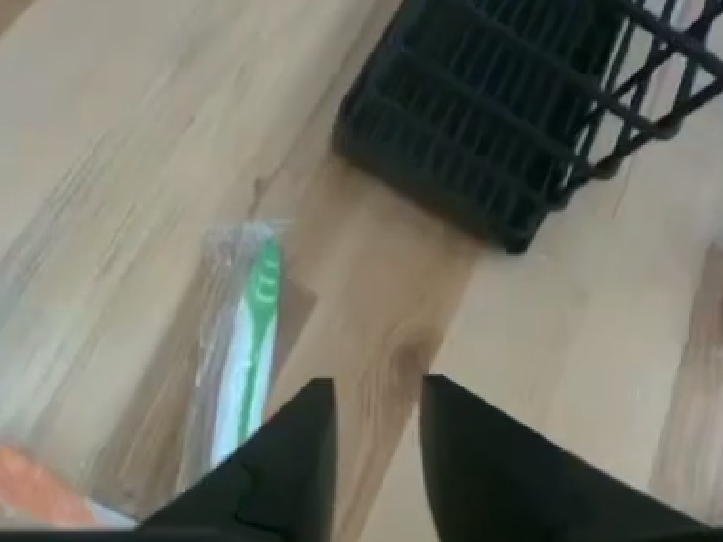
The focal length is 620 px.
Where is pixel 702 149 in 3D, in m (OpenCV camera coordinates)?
(0.145, -0.052, 0.273)

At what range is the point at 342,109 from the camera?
20.8cm

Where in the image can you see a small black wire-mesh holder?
(533, 75)

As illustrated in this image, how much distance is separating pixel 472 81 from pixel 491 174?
3.7 cm

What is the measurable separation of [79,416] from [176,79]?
4.50 inches

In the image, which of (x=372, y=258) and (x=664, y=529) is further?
(x=372, y=258)

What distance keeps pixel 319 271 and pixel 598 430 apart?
0.11 meters

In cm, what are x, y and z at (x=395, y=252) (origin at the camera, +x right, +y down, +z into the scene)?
(1.1, -0.6, 21.1)

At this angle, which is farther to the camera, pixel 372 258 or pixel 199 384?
pixel 372 258

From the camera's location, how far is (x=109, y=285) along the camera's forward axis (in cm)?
17.8

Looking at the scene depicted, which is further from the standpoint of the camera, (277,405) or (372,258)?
(372,258)

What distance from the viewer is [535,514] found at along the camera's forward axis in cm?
6.2

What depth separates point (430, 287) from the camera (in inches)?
8.31

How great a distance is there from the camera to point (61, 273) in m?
0.17

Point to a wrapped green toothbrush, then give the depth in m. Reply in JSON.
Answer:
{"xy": [247, 333], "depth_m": 0.181}

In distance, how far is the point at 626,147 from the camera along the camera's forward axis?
0.17 metres

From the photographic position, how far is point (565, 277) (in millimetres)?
229

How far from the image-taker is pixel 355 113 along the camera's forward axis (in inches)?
7.98

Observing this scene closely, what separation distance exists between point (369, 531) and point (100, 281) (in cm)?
10.8
